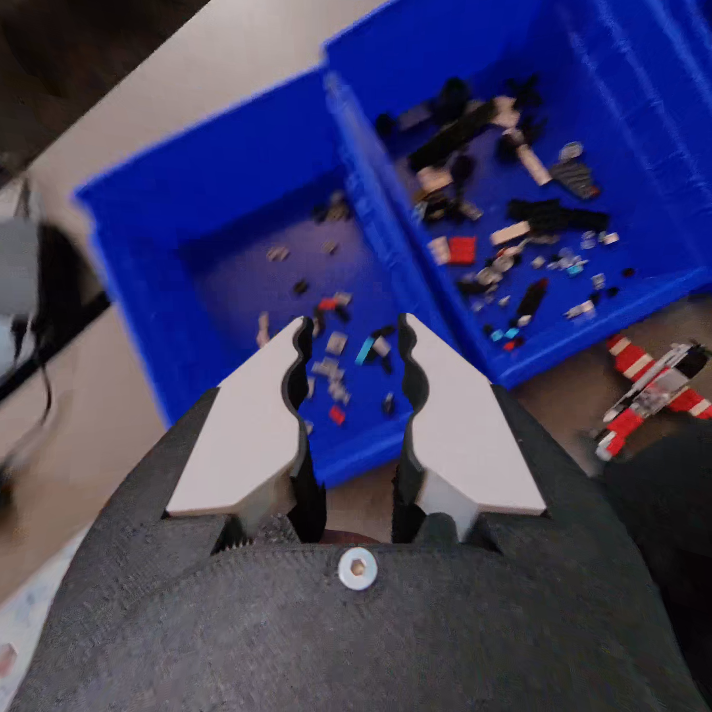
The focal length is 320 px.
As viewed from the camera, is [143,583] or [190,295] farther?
[190,295]

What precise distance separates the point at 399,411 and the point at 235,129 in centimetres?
27.8

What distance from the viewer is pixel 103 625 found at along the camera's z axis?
0.05m

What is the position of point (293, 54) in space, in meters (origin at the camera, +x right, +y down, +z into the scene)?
(-0.066, -0.317, 0.334)

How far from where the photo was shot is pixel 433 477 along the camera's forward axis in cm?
6.8

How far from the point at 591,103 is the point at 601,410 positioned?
27.8cm

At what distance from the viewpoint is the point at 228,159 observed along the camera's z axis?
0.27m

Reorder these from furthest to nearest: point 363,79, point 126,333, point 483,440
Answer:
point 126,333, point 363,79, point 483,440

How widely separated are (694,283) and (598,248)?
0.259 ft

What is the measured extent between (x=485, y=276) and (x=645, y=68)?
177mm

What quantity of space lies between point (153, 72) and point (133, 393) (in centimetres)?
34.5

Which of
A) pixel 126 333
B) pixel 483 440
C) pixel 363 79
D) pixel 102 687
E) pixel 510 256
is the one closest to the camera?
pixel 102 687

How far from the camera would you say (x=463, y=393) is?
9.1cm

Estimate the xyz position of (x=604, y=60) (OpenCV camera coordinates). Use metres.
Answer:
(0.198, -0.235, 0.252)

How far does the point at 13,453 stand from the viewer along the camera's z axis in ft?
1.14

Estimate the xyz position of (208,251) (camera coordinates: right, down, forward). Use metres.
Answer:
(-0.155, -0.110, 0.336)

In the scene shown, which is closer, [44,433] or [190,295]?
[190,295]

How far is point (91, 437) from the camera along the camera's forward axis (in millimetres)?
344

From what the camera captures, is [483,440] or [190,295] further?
[190,295]

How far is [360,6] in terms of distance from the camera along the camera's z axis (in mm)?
330

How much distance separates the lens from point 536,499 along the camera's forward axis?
0.06 metres

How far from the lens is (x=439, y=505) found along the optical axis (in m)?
0.07

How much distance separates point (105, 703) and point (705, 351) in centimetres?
40.1
